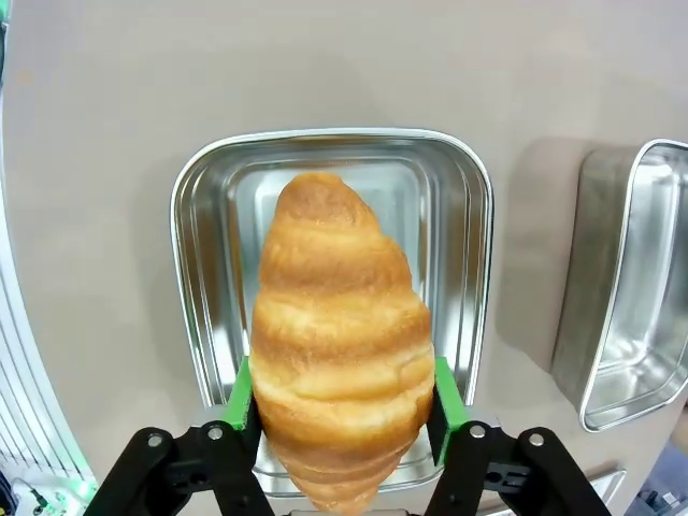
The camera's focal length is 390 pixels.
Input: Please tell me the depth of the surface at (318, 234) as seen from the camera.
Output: Approximately 4.3 in.
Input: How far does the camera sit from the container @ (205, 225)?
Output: Approximately 6.7 in.
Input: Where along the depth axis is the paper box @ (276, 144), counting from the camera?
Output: Paper box not visible.
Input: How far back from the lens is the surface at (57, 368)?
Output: Approximately 8.4 in.
